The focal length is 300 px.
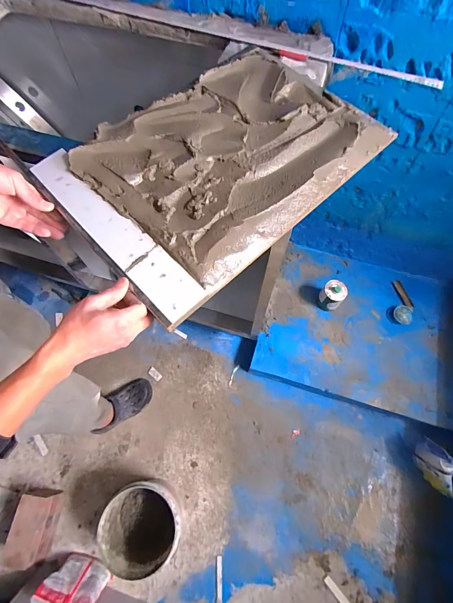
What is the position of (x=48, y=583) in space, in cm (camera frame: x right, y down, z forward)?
(-54.8, 86.8, 93.5)

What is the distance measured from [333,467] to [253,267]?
855 mm

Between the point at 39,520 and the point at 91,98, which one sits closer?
the point at 39,520

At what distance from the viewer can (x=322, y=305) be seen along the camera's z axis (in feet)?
4.483

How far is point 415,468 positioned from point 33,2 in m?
1.971

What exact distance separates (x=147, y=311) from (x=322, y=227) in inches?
42.10

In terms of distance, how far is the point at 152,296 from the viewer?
0.449 m

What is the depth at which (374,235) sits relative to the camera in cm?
127.6

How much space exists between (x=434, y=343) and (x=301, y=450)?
70.8 centimetres

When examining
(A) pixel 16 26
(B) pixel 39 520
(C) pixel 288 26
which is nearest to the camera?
(C) pixel 288 26

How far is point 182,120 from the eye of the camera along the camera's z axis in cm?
58.8

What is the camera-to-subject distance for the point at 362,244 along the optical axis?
1.343 meters

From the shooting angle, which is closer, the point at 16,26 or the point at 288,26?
the point at 288,26

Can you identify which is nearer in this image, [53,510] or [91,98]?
[53,510]

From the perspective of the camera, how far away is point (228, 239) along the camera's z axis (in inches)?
18.73

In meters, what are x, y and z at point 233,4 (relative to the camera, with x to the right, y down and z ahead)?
(0.018, -0.743, 0.760)

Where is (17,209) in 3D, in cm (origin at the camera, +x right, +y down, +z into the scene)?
(-34.7, -15.4, 50.6)

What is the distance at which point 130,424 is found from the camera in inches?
48.89

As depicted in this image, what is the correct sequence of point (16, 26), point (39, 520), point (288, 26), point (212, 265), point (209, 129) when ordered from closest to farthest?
point (212, 265), point (209, 129), point (288, 26), point (39, 520), point (16, 26)

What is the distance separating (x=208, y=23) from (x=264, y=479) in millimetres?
1469

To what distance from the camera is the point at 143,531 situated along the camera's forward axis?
42.11 inches

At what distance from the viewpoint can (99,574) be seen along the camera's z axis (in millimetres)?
997

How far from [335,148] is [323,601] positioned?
1.394m
